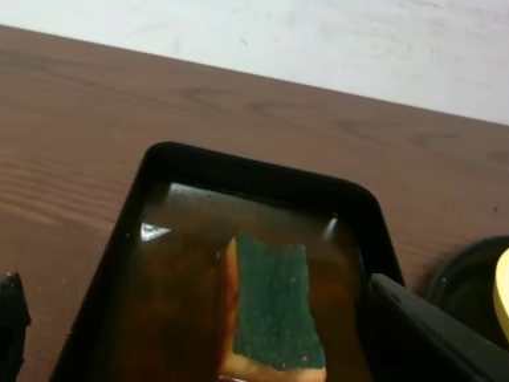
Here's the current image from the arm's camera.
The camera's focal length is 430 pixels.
Operator: In gripper-forward terms, how far away is the small rectangular tray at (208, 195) from the tips?
Robot: around 9.3 inches
Operator: Side of the small rectangular tray with respect to the end effector: left or right?
Robot: right
